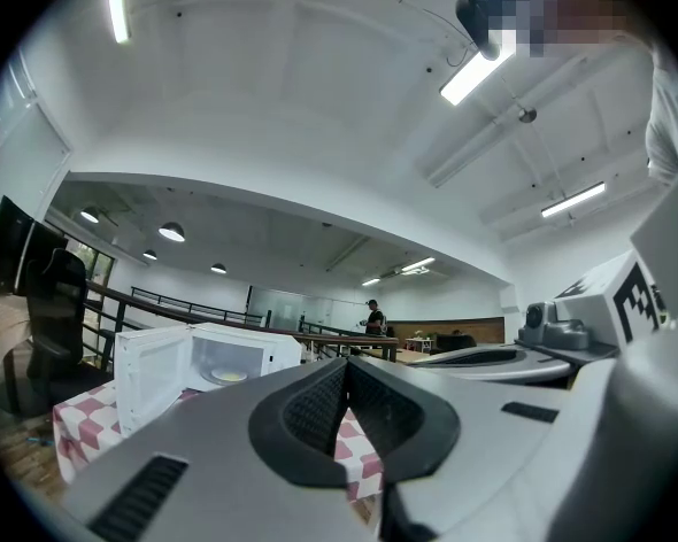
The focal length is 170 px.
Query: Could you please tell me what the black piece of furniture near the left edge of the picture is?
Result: It is a black office chair.
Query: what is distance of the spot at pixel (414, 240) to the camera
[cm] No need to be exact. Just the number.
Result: 204
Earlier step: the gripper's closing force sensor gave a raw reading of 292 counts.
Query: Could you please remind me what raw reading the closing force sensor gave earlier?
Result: 292 counts
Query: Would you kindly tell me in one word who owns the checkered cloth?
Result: Unknown
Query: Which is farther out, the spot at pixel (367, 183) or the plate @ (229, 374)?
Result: spot at pixel (367, 183)
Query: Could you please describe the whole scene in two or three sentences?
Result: A gripper with dark jaws is in the foreground of a bright, white-walled indoor space with lights on the ceiling. Beyond it, a white microwave with its door open sits on a red and white checkered cloth. A person in dark clothing stands in the background near some railings.
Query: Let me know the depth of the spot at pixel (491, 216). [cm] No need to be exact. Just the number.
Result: 292
